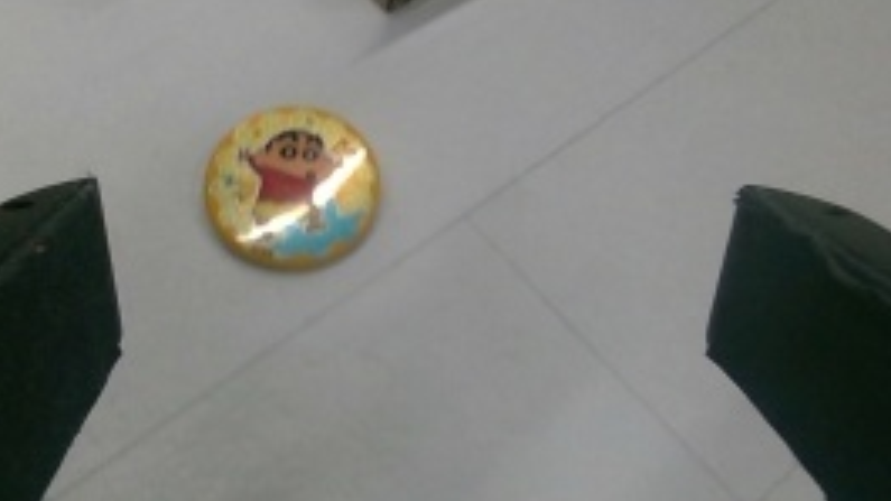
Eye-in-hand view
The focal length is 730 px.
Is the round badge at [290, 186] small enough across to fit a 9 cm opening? Yes.
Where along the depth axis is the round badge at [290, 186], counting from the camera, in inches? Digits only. 7.0
